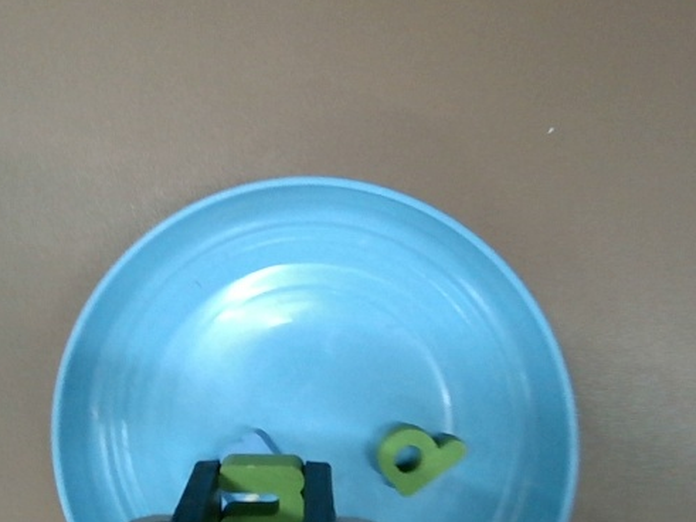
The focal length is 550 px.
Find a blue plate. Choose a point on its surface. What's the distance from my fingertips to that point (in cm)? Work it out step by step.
Where the fingertips would meet: pixel (260, 514), depth ~ 16.4 cm
Blue plate: pixel (316, 314), depth ~ 22.7 cm
Ahead = object depth - fingertip depth = 22.7 - 16.4 = 6.3 cm
Right of the fingertips ~ 1.9 cm
Down from the fingertips ~ -5.9 cm
Total distance = sqrt(ahead**2 + right**2 + down**2) = sqrt(6.3**2 + 1.9**2 + (-5.9)**2) = 8.8 cm
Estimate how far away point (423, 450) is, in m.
0.219
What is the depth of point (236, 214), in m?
0.217
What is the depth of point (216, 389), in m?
0.231
